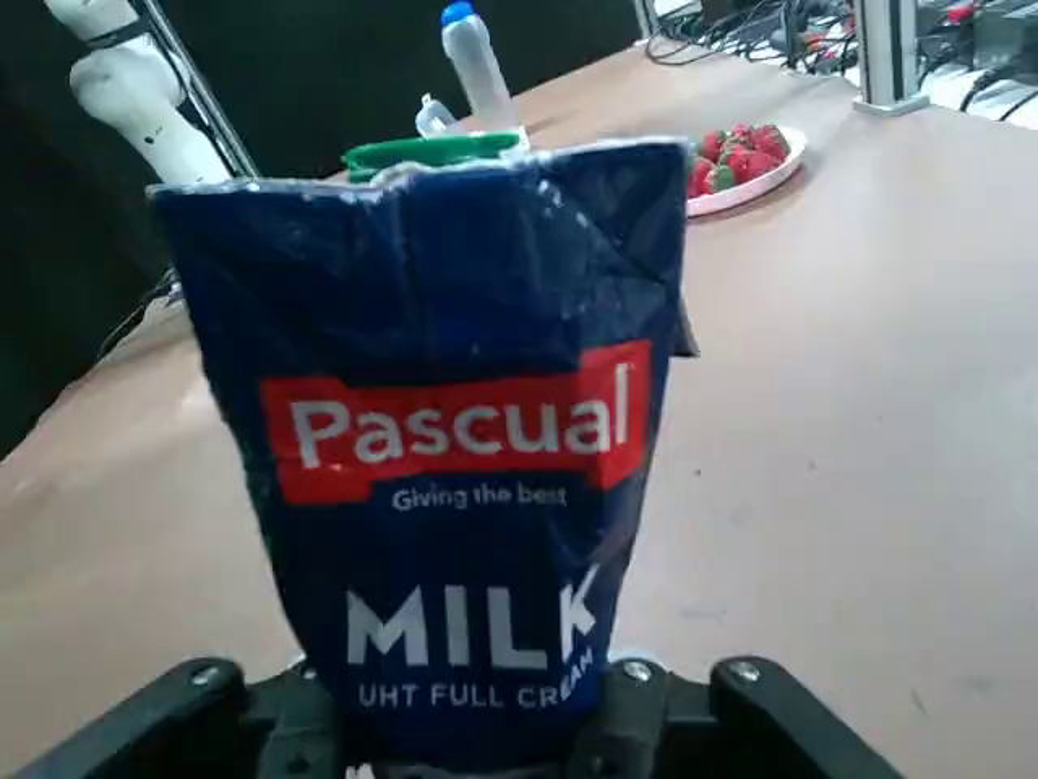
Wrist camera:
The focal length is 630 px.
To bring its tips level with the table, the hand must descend 12.3 centimetres.
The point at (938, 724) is 0.0 centimetres above the table.
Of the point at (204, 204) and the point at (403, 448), the point at (403, 448) is lower.
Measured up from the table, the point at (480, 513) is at 19.2 centimetres.
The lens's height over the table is 24.3 centimetres.
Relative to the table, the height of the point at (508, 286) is 21.7 centimetres.
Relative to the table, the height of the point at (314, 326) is 22.0 centimetres.
